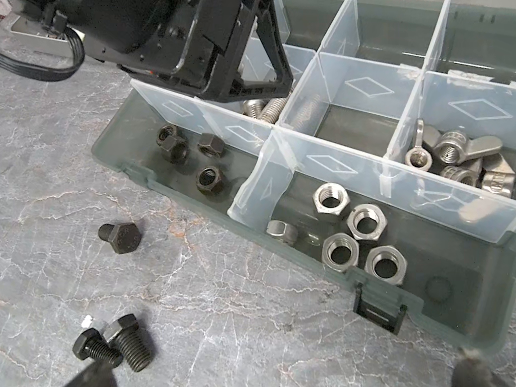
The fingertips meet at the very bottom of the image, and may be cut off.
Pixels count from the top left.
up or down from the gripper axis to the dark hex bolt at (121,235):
down
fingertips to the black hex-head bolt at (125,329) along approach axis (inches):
4.2
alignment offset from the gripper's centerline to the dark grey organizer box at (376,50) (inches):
right: 3.2, up: 2.2
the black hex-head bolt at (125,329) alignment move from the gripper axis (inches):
left: 4.2, down: 3.9
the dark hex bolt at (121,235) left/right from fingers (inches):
left: 5.0
